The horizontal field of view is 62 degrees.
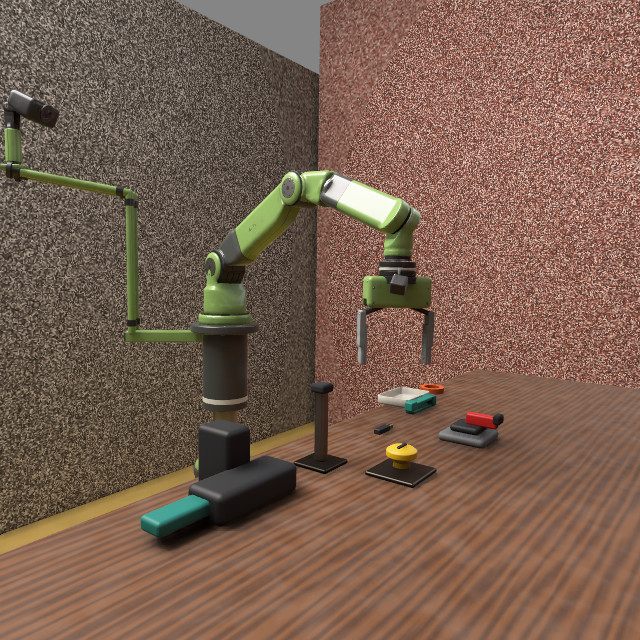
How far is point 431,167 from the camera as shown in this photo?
3058 millimetres

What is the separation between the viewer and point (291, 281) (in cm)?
347.9

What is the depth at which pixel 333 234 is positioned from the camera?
3.497 meters

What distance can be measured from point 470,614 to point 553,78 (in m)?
2.790

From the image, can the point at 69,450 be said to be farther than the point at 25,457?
Yes

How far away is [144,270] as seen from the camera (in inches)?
101.37

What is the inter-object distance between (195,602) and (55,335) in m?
1.993

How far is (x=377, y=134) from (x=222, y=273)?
231.4 cm

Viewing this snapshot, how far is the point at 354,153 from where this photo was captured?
3.360 meters

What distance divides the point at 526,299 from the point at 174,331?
2.070 meters

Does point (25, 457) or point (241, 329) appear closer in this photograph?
point (241, 329)

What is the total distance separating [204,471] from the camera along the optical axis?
0.799m

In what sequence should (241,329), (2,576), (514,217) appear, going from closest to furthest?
(2,576) < (241,329) < (514,217)

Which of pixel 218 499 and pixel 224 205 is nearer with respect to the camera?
pixel 218 499

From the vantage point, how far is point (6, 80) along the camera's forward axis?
2027mm

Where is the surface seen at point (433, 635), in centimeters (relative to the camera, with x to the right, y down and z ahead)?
(10.5, 29.3, 49.1)

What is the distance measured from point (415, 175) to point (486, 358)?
3.745ft

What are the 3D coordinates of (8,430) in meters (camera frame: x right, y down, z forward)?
(-1.248, 0.443, 2.118)

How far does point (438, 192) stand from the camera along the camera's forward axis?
3043mm

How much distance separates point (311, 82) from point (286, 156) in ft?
1.904

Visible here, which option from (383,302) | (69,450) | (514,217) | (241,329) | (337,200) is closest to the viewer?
(383,302)

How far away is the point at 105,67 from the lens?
2344 mm

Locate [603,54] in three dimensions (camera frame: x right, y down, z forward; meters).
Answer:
(1.345, -1.259, 2.508)
